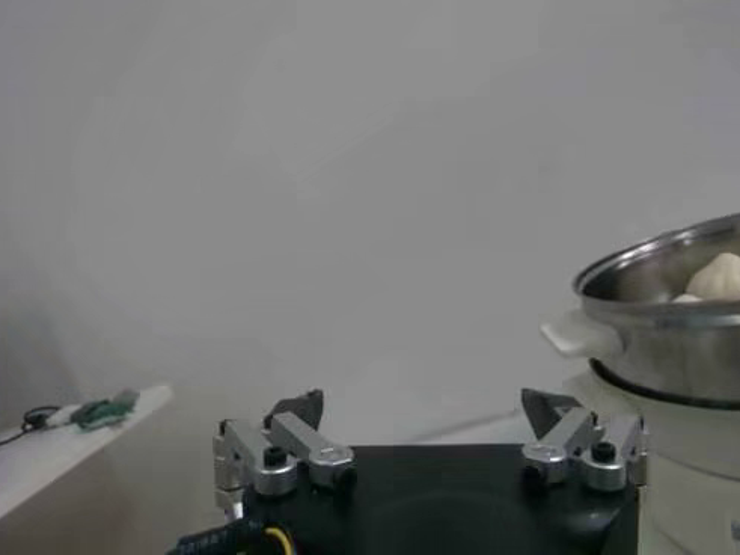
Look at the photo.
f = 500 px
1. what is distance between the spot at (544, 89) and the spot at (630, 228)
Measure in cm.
About 22.3 cm, straight-line.
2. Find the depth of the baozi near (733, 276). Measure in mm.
Around 431 mm.
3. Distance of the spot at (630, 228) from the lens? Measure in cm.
Roughly 66.8 cm.
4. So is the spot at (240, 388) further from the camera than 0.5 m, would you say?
yes
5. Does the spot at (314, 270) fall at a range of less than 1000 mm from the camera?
yes
